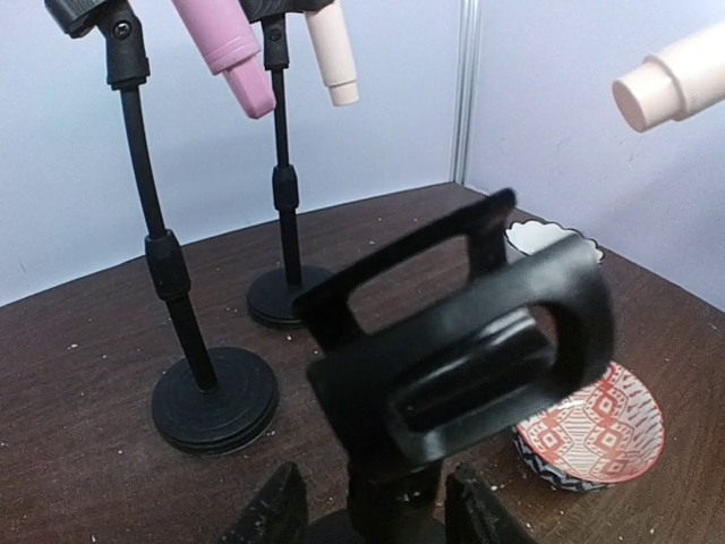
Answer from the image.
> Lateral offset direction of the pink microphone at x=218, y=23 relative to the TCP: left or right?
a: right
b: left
b
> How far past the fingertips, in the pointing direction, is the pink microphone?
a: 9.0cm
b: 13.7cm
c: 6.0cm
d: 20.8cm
b
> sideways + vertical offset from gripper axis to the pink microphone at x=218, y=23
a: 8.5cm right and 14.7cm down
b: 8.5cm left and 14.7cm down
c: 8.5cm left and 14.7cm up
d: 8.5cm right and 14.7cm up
c
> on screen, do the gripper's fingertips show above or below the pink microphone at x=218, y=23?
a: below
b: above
a
